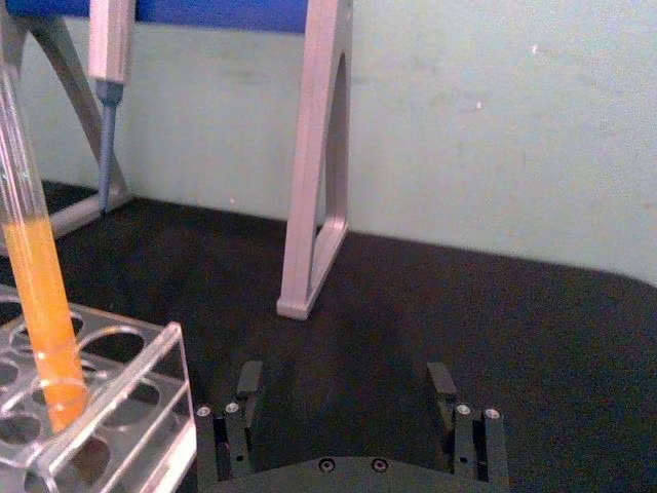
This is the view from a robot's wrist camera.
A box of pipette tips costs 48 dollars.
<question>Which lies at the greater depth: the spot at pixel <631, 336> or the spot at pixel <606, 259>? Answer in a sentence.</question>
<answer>Of the spot at pixel <631, 336> and the spot at pixel <606, 259>, the one with the larger depth is the spot at pixel <606, 259>.</answer>
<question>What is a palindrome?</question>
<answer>It is a word or phrase that reads the same forwards and backwards.</answer>
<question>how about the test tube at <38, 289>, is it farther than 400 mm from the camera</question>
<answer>No.</answer>
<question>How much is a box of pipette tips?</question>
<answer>48 dollars</answer>
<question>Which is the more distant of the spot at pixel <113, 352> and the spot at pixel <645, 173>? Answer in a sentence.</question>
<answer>As for the spot at pixel <113, 352> and the spot at pixel <645, 173>, the farther away is the spot at pixel <645, 173>.</answer>
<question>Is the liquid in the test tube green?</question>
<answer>No, it's orange.</answer>
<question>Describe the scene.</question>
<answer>A clear rack on a black surface holds a test tube of orange liquid. Behind it, a pipette hangs from a stand with pale legs and a blue top, in front of a pale wall. The dark jaws of a gripper reach in from the bottom.</answer>
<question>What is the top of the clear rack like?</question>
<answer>It has rows of round holes cut into it.</answer>
